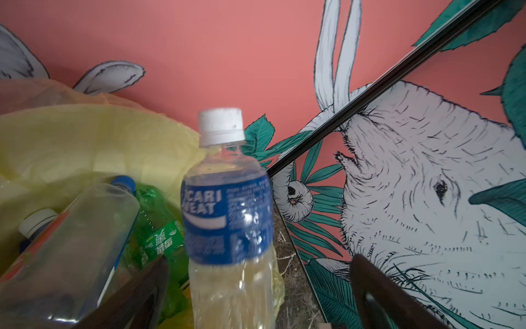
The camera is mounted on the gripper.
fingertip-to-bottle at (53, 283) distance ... 16.6 cm
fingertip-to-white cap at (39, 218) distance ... 27.9 cm
